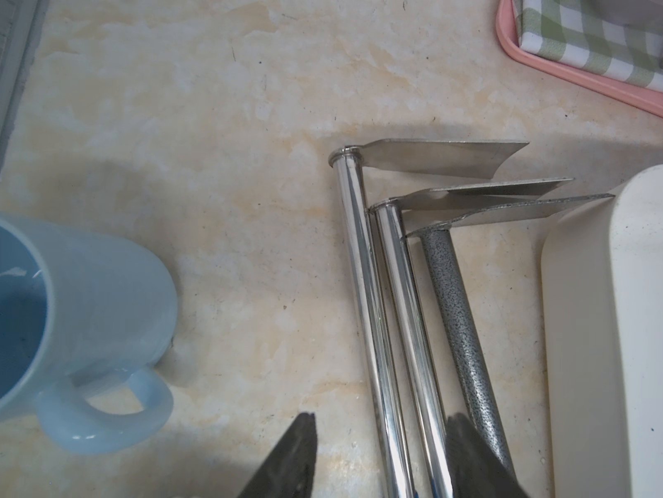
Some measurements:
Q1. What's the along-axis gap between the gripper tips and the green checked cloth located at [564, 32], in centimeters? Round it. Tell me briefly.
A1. The green checked cloth located at [564, 32] is 25 cm ahead.

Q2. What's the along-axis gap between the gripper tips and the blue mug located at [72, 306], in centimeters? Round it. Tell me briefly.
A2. The blue mug located at [72, 306] is 4 cm ahead.

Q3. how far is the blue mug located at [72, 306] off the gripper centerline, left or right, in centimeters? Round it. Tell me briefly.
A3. 13 cm to the left.

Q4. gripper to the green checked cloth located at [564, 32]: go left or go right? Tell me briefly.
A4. Right!

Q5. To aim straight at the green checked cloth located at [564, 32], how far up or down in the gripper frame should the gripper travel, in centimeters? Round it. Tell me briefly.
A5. 15 cm up relative to the gripper axis.

